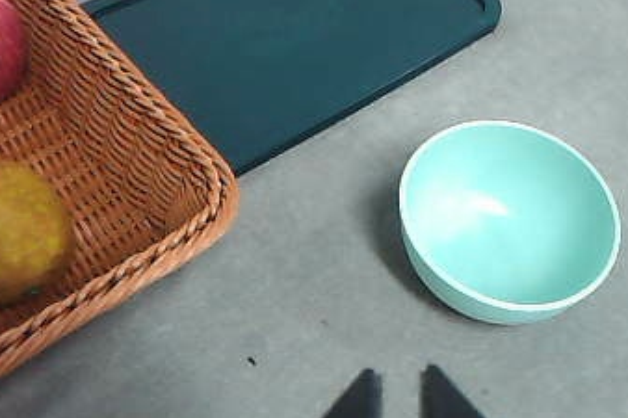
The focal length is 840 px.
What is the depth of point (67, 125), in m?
0.481
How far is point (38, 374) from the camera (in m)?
0.408
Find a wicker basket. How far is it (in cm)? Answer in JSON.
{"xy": [145, 142], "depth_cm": 44.0}
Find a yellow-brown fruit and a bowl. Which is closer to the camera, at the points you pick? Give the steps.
Yellow-brown fruit: pixel (2, 233), depth ≈ 38.8 cm
Bowl: pixel (510, 218), depth ≈ 51.1 cm
Compare the depths: 38.8 < 51.1
Answer: yellow-brown fruit
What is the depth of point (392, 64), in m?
0.565
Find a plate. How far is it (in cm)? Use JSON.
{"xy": [294, 21], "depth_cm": 57.3}
